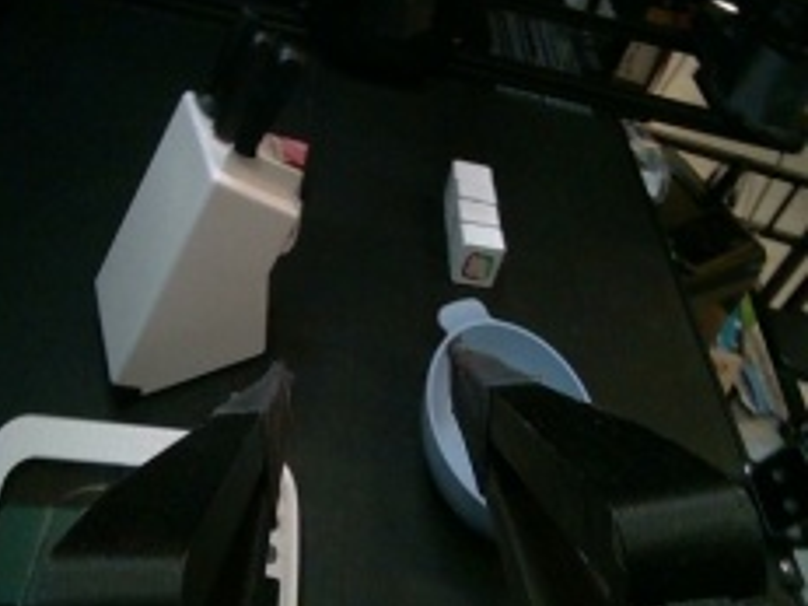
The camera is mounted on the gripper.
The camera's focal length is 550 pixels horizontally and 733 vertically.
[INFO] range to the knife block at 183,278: 334 mm
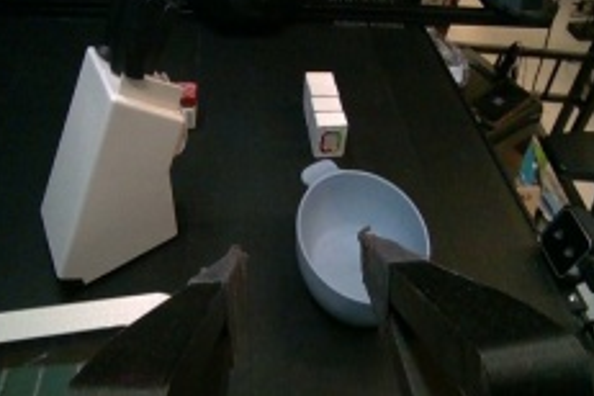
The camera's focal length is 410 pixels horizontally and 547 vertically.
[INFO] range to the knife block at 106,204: 334 mm
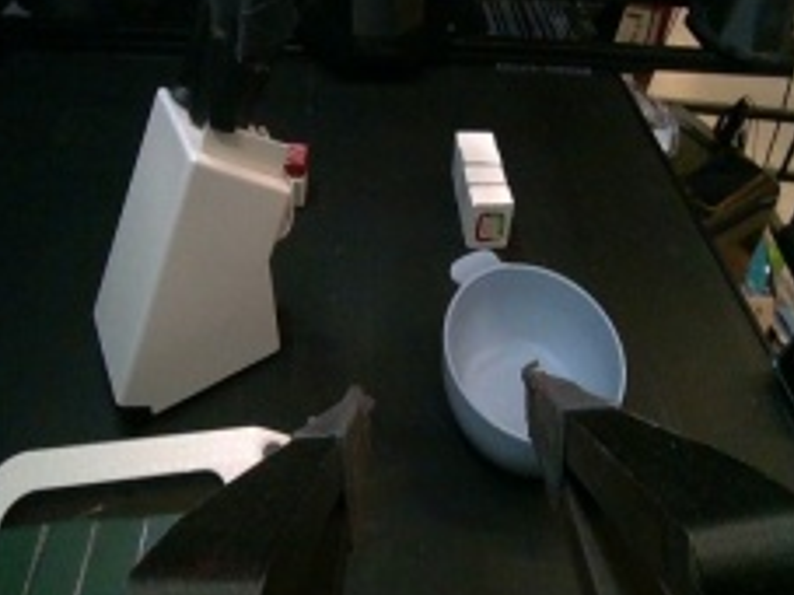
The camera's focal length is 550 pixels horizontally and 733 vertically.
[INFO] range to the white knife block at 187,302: 333 mm
